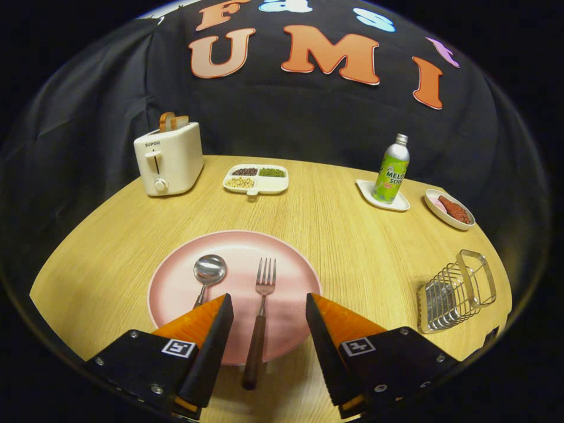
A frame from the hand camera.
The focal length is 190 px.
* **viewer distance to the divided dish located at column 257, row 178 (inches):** 18.8
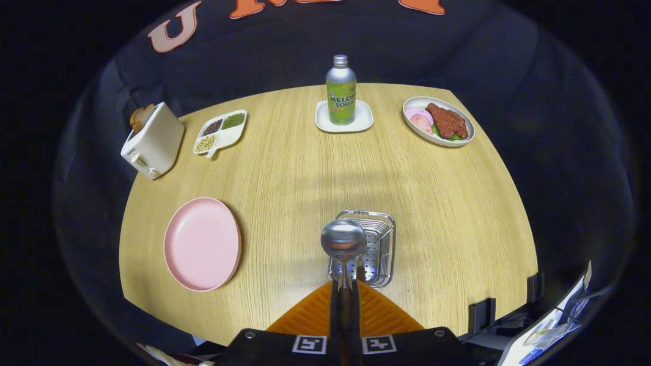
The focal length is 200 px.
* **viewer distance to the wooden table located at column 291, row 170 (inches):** 16.0
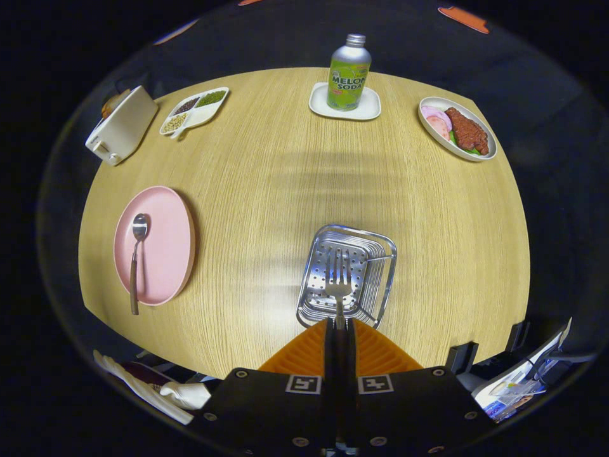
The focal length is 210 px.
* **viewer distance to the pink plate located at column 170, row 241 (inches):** 11.2
